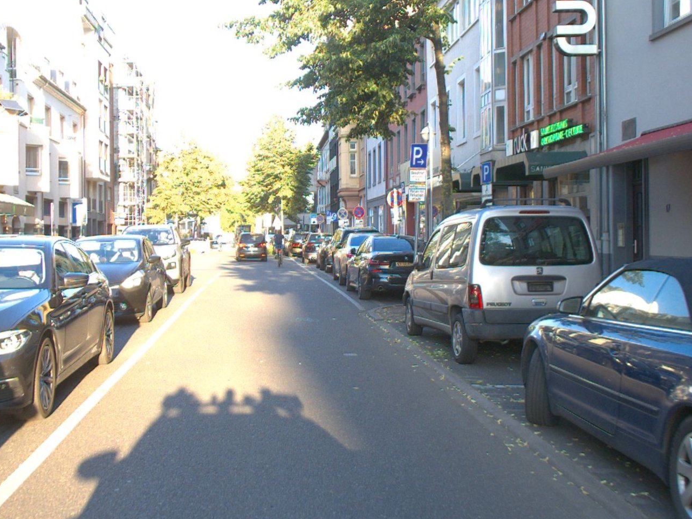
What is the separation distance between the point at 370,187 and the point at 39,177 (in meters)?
20.0

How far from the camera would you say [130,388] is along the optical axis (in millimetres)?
8534

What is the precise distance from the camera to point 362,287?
66.6 feet

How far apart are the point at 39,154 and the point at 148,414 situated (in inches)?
1761

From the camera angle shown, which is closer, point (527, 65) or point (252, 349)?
point (252, 349)

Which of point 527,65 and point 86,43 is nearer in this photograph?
point 527,65

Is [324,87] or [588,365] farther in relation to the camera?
[324,87]

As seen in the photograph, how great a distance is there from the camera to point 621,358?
5.61 m

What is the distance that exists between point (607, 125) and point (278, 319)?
7.48 metres

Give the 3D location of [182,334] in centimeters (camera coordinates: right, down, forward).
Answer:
(-246, 107, 1299)

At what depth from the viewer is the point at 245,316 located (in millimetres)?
15739

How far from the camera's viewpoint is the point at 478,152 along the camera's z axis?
27.7 meters

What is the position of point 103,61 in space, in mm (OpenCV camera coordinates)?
(-18850, -14651, 66366)

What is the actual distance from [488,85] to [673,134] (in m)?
12.6

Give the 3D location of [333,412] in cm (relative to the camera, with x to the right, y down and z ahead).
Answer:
(-12, 127, 766)

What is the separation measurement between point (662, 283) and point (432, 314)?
20.9ft

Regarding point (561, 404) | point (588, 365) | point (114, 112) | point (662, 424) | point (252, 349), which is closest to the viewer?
point (662, 424)

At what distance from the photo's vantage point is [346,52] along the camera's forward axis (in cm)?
1623

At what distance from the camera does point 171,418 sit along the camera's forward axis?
23.7 feet

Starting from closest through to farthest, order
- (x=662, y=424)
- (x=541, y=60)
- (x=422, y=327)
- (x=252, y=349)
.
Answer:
(x=662, y=424) → (x=252, y=349) → (x=422, y=327) → (x=541, y=60)

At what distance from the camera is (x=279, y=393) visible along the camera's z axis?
8417 millimetres

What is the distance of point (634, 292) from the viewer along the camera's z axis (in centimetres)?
595

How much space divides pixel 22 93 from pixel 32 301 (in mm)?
43273
